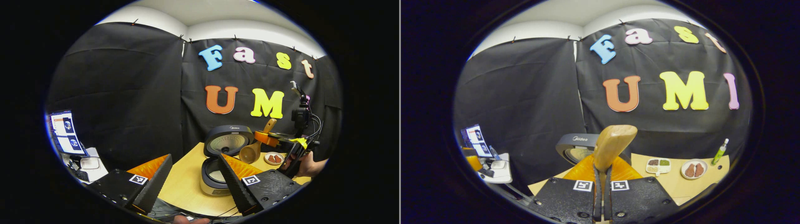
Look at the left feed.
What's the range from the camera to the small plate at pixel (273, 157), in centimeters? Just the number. 54.3
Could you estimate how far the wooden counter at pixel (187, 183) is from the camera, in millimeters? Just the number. 378
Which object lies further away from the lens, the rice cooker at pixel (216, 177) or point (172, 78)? point (172, 78)
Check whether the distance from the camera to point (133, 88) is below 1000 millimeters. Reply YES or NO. YES
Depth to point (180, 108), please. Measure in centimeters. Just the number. 105.0
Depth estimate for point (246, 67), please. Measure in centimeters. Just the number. 79.5
